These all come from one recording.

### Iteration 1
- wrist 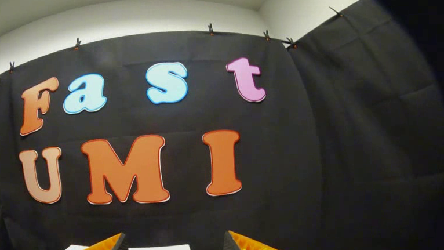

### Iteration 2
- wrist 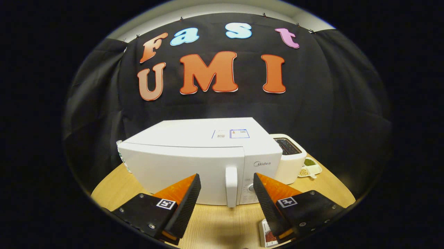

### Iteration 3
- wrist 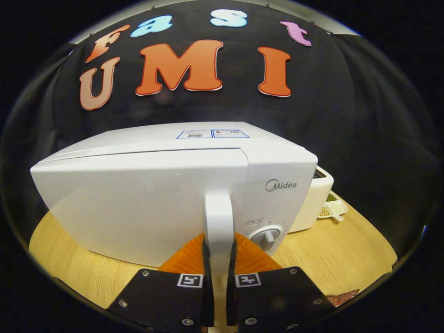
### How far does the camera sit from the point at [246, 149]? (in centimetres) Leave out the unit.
12.9

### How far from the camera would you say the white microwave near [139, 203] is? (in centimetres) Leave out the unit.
12.3

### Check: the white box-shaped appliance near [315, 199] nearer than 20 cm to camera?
no

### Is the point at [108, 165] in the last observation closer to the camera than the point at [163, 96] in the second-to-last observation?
yes

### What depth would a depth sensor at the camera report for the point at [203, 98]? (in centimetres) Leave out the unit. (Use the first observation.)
82.4

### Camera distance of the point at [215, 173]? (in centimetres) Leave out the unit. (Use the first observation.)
73.2

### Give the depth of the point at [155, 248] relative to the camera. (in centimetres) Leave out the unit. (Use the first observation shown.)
39.9

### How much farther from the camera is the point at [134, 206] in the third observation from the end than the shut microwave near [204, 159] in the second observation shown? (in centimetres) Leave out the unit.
42.2

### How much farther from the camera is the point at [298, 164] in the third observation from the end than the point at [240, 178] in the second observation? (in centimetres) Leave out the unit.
64.6

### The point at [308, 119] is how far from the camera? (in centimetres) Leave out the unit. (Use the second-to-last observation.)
64.0

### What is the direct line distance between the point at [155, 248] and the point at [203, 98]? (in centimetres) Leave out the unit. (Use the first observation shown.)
68.2

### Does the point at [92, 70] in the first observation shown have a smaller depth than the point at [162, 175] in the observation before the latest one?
no

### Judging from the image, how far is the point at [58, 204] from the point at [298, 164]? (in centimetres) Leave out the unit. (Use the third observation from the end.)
113.1

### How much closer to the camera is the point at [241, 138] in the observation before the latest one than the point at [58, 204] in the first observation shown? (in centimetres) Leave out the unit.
28.2

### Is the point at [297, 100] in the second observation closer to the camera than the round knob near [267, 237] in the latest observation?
no

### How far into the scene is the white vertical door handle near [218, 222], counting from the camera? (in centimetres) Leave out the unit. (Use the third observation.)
10.7

